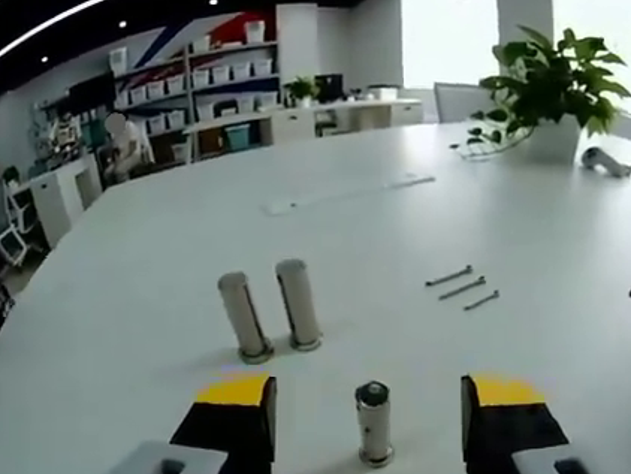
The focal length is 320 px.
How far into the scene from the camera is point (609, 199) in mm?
388

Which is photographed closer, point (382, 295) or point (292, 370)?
point (292, 370)

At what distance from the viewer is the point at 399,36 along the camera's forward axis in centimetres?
390.1

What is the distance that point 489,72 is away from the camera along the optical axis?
2.638 meters

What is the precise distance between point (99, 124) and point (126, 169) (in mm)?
690

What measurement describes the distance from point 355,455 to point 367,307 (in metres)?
0.129

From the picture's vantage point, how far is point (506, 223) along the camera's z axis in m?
0.349

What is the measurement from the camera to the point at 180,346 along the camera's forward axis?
0.229 meters

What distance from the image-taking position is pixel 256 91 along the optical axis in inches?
185.44

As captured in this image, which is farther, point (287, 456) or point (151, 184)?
point (151, 184)

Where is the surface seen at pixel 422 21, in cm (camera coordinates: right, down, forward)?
(132.9, -293.5, 339.2)

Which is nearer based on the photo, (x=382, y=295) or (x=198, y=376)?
(x=198, y=376)

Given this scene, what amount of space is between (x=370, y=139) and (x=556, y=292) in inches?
32.17

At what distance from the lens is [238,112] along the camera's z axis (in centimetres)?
468.3

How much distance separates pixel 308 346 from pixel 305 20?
597.4 cm

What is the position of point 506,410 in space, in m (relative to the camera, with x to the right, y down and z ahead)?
(0.053, 0.051, 0.069)

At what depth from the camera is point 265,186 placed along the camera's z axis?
1.956ft

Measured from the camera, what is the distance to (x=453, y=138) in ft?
3.018

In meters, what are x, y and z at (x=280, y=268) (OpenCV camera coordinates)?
(-0.022, 0.019, 0.197)

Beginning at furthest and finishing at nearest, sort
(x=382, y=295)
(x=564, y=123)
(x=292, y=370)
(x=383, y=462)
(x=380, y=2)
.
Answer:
(x=380, y=2) → (x=564, y=123) → (x=382, y=295) → (x=292, y=370) → (x=383, y=462)

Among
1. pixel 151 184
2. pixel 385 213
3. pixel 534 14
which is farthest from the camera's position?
pixel 534 14

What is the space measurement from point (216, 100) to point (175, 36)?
164.3 centimetres

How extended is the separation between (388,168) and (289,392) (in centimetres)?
52.2
